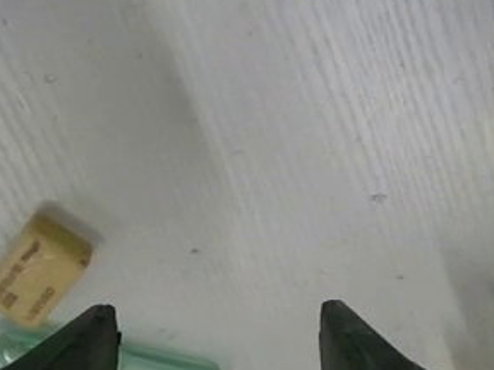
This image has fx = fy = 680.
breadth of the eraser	2.3 cm
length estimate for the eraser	3.6 cm
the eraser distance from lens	21.4 cm
